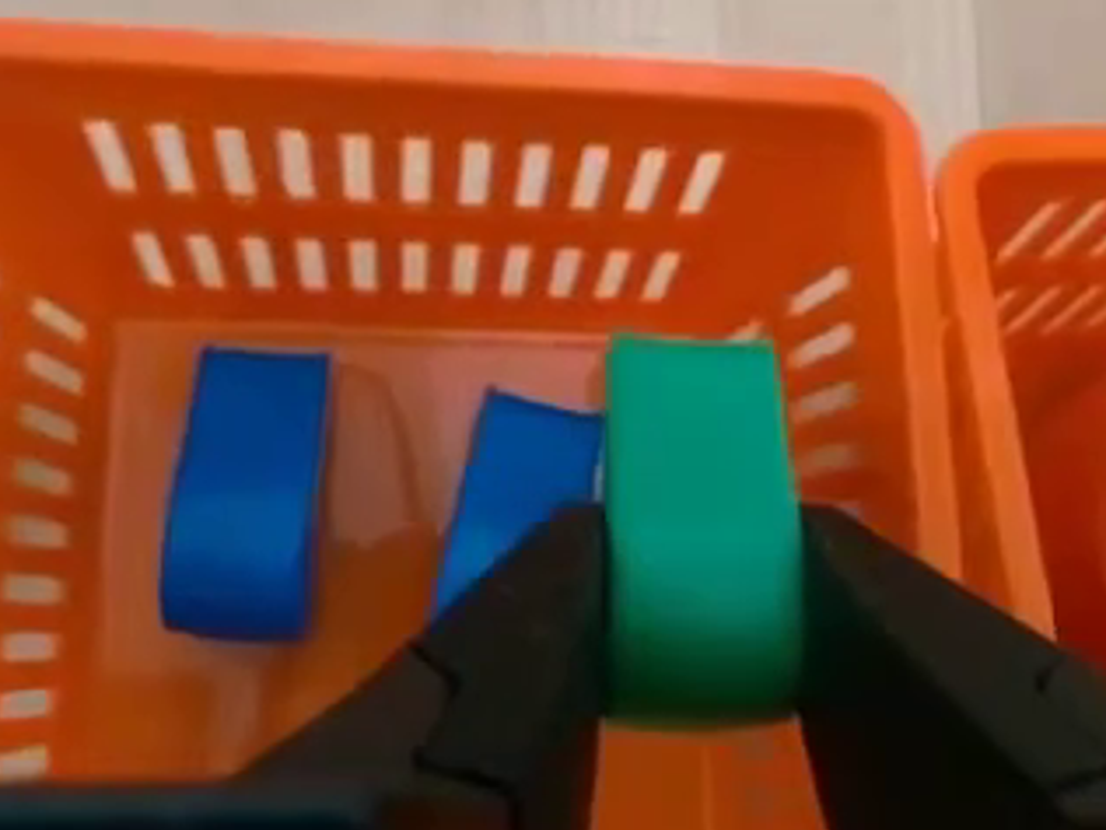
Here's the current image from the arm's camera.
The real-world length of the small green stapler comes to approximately 0.04 m.
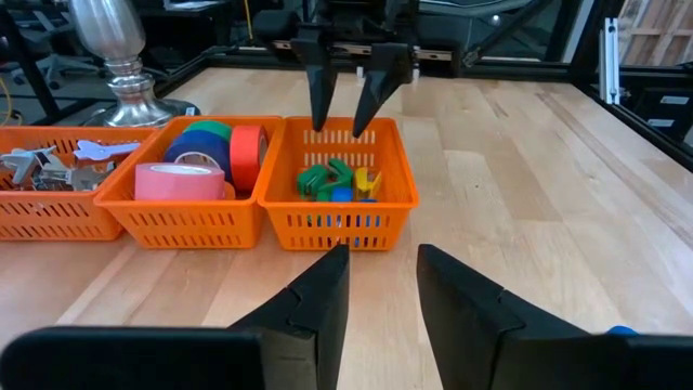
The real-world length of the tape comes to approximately 0.07 m.
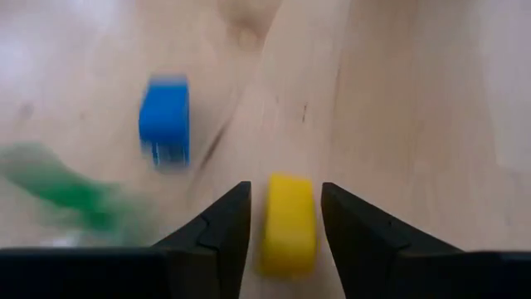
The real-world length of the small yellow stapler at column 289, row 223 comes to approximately 0.04 m.
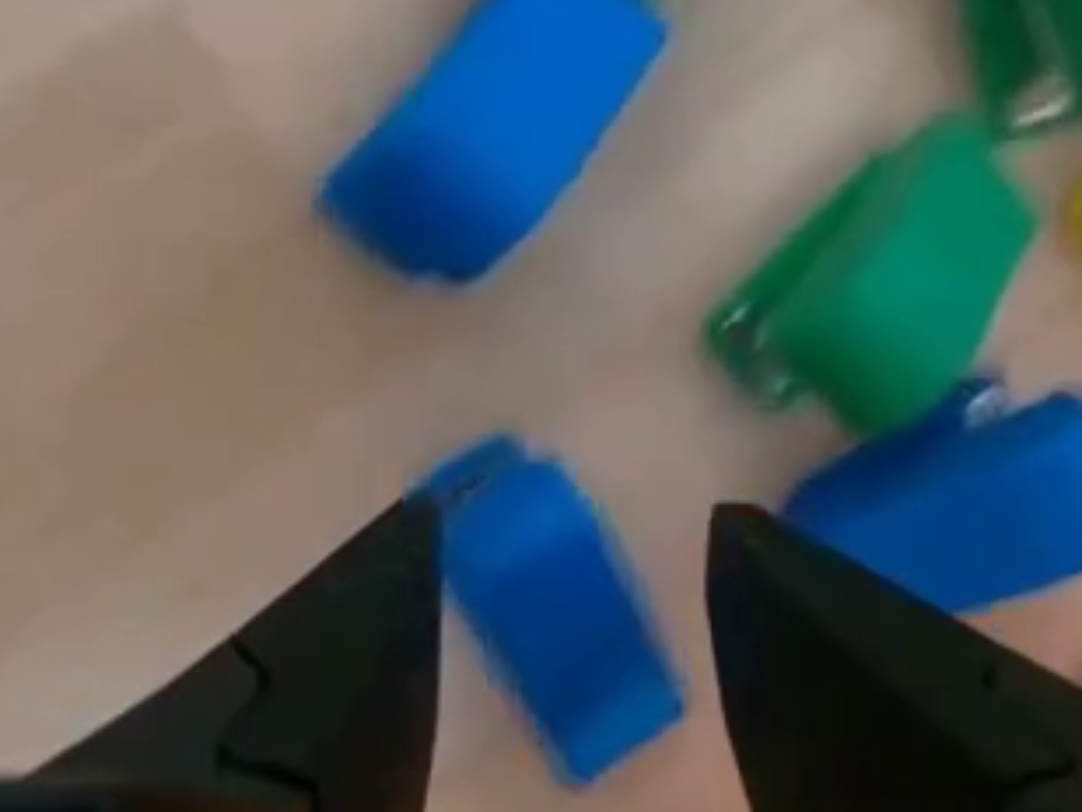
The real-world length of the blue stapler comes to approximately 0.04 m.
